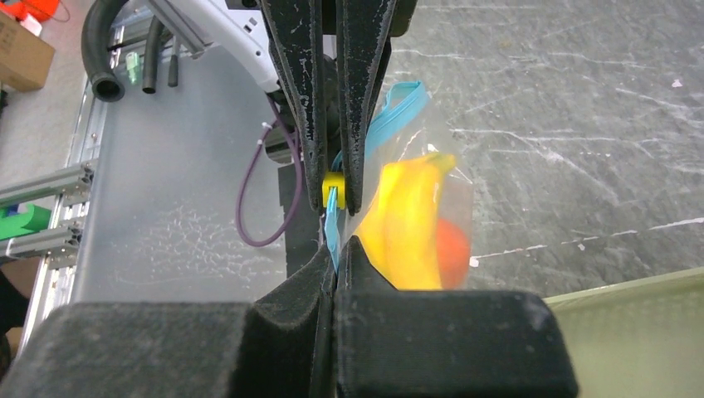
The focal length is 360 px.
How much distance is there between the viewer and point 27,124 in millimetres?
2136

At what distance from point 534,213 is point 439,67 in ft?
0.884

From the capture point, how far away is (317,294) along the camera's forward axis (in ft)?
0.272

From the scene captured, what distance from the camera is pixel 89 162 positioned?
0.688 meters

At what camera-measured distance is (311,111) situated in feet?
0.381

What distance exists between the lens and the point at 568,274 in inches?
16.39

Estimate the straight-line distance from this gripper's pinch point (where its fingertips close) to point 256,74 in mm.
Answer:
346

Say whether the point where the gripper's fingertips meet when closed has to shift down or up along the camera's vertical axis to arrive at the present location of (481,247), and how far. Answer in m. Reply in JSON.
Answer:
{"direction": "down", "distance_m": 0.044}

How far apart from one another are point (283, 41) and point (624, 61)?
56.9 cm

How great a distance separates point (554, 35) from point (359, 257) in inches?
22.79

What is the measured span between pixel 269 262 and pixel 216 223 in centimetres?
11.8

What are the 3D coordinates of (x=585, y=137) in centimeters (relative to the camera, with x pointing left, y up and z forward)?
(-29.8, 7.9, 46.9)

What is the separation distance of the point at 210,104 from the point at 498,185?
51.8 centimetres

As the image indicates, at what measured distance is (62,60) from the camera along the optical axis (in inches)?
90.34

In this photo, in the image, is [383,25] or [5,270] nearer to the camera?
[383,25]

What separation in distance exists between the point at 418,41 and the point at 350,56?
1.775 feet

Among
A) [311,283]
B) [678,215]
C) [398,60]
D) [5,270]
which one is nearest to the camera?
[311,283]

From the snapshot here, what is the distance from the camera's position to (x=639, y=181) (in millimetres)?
433

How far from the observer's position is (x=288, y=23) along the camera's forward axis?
10.3 centimetres

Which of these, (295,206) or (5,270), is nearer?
(295,206)

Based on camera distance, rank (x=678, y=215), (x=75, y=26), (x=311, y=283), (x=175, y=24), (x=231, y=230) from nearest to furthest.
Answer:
(x=311, y=283)
(x=678, y=215)
(x=231, y=230)
(x=175, y=24)
(x=75, y=26)

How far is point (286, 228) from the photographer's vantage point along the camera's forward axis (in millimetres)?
525

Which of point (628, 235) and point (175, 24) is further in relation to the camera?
point (175, 24)

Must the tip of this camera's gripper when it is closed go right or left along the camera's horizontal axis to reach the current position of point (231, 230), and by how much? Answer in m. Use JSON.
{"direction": "left", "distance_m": 0.189}

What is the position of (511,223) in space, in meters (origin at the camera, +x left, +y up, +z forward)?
(-0.193, -0.033, 0.453)

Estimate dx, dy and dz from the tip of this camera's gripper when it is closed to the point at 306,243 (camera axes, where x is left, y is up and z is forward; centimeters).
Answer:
(6.7, -4.6, 36.0)

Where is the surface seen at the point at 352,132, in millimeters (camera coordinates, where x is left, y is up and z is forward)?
(2, 22, 120)
